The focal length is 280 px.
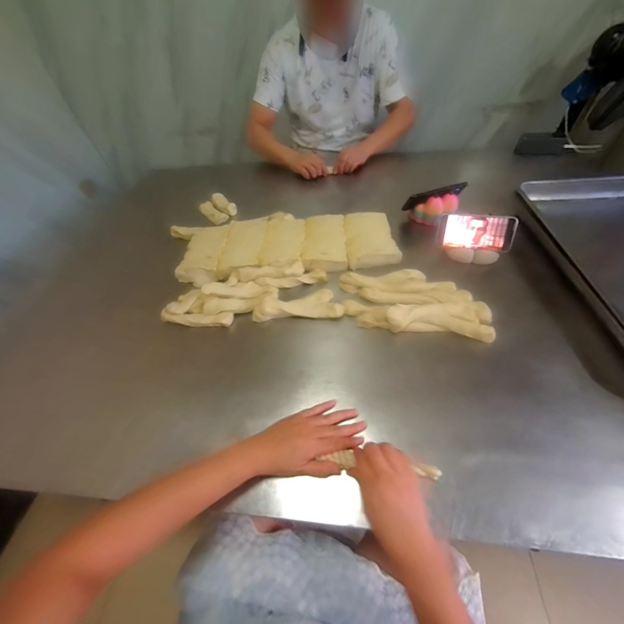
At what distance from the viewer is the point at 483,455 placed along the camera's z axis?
0.398 m

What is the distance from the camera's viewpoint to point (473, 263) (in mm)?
655

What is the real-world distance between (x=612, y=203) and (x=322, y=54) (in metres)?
0.973

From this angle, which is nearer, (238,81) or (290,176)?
(290,176)

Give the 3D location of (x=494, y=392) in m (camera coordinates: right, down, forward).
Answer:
(0.289, 0.127, 0.444)

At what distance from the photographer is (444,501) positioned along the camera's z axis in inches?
14.60

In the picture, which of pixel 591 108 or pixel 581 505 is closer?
pixel 581 505

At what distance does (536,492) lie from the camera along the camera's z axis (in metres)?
0.370

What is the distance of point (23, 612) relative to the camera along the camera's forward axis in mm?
258

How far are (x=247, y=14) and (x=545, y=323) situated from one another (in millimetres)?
1583

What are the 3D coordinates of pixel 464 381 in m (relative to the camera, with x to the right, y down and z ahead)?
(0.254, 0.115, 0.468)

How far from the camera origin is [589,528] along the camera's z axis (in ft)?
1.139

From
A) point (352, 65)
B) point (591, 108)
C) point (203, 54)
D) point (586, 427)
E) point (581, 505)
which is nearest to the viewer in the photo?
point (581, 505)

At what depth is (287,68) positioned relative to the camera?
40.03 inches

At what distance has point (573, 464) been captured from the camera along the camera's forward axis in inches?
14.98

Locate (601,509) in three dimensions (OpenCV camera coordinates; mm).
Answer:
(368, 251, 357)

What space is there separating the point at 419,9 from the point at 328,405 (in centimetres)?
159.9

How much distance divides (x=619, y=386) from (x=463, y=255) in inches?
13.88

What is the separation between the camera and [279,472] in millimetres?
383

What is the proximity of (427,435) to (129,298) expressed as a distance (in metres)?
0.927

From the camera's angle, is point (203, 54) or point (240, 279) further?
point (203, 54)

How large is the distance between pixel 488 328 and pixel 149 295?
0.970m

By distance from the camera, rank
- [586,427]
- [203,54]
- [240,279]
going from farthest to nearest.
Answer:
[203,54], [240,279], [586,427]
